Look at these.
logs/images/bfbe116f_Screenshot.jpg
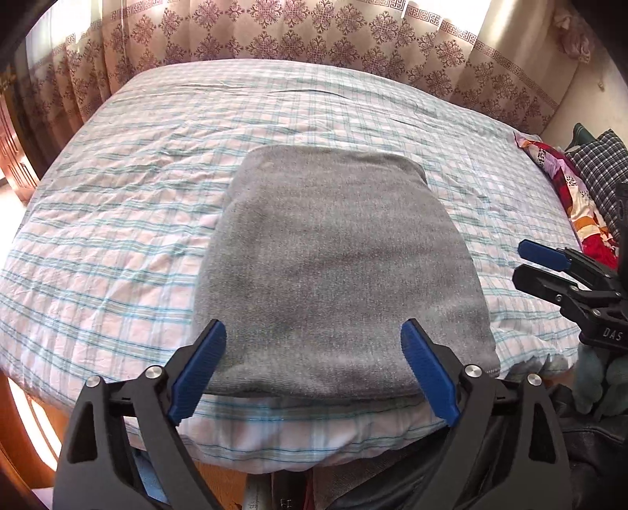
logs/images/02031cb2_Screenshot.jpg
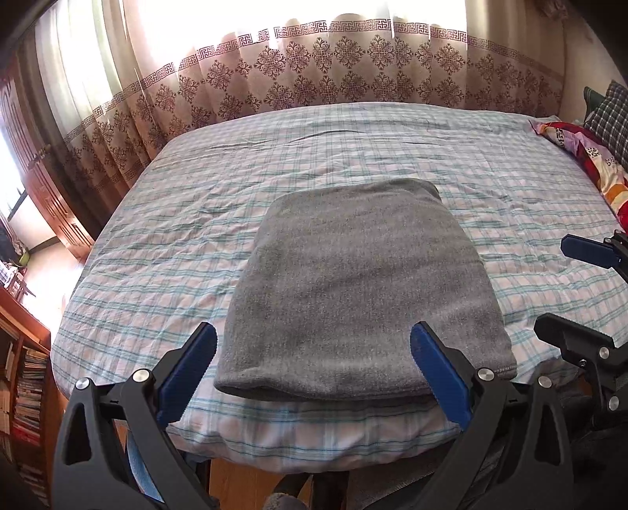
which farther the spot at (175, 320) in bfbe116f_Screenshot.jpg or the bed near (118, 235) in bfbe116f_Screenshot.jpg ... the bed near (118, 235) in bfbe116f_Screenshot.jpg
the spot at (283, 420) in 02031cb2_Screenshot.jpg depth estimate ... 16.2 centimeters
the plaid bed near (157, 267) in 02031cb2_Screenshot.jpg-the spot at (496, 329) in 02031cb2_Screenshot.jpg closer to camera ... the spot at (496, 329) in 02031cb2_Screenshot.jpg
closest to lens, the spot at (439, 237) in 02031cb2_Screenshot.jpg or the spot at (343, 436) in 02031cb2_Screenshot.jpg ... the spot at (343, 436) in 02031cb2_Screenshot.jpg
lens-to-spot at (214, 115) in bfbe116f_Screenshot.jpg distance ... 35.5 centimeters
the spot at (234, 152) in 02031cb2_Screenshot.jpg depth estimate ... 53.7 centimeters
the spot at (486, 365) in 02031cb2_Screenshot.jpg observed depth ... 12.4 centimeters
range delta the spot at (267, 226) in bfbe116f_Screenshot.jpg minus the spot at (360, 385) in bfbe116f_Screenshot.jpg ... 5.2 centimeters
